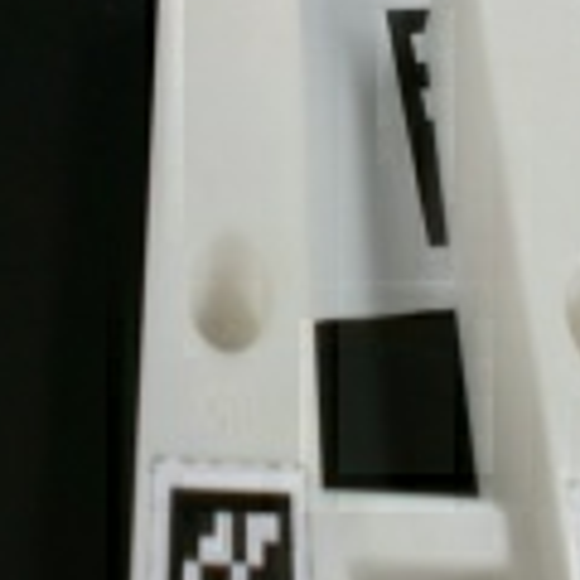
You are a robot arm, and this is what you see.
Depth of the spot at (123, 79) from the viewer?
Close to 7.6 inches.
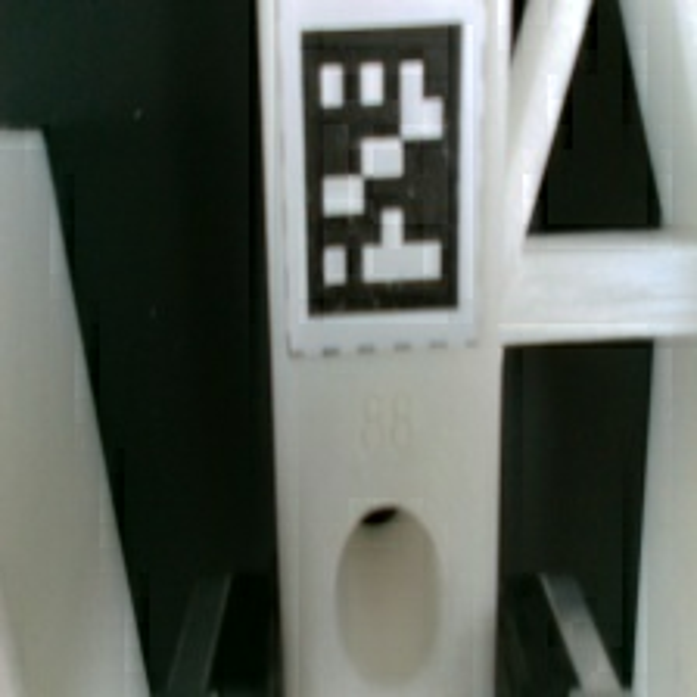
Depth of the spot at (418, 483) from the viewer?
Close to 2.5 inches.
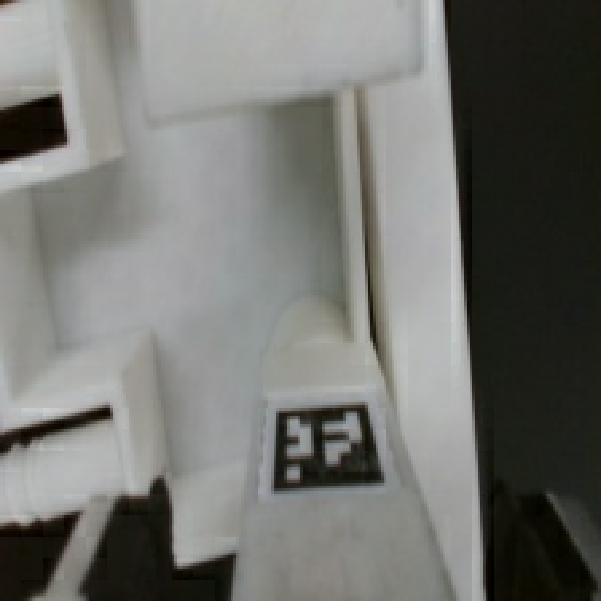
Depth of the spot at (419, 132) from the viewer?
Close to 4.1 inches.
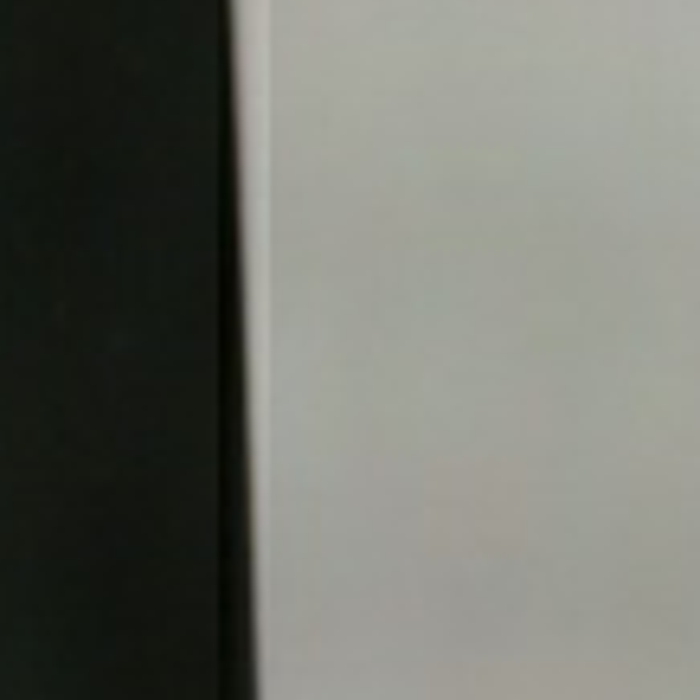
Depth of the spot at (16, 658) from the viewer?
Close to 7.0 inches.
